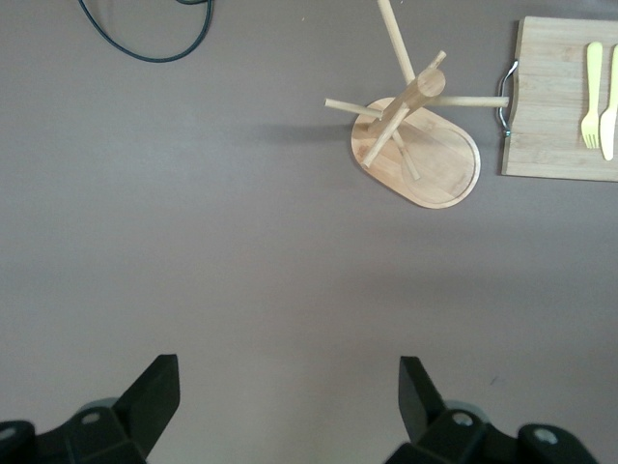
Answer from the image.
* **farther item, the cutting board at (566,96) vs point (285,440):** Point (285,440)
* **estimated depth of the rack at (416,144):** 60 centimeters
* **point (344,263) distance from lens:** 63 centimeters
